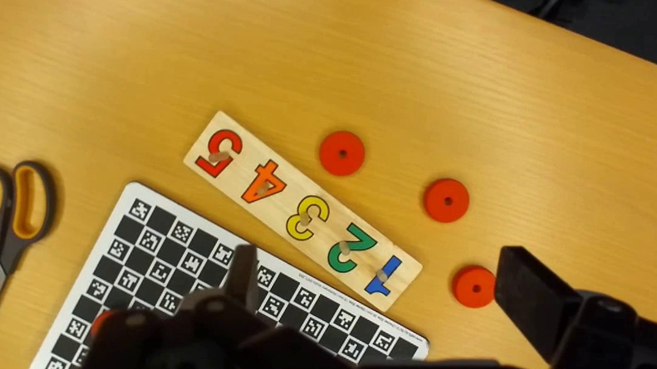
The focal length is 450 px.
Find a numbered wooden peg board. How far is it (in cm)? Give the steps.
Location: (233, 160)
Endpoints: (200, 135), (403, 290)
Span in the image = √((403 − 200)² + (290 − 135)²) = 255 px
Real span ≈ 21.7 cm
Depth = focal length × real span ÷ span in the image = 450 × 21.7 ÷ 255 = 38.3 cm
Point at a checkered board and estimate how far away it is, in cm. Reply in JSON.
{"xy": [160, 256], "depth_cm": 38.3}
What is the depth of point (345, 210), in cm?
37.9
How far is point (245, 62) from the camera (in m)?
0.37
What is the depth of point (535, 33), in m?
0.36
